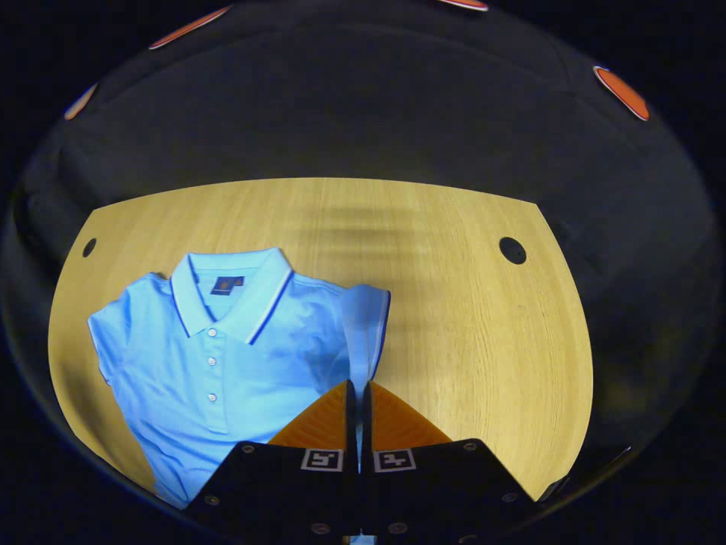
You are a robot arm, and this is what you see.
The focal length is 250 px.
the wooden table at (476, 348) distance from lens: 9.3 inches
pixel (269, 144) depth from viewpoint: 11.5 inches
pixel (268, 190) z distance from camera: 14.0 inches
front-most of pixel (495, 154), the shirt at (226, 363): the shirt at (226, 363)
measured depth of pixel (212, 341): 8.5 inches
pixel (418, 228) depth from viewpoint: 13.0 inches
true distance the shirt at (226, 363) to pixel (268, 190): 11.9 inches
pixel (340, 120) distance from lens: 10.3 inches
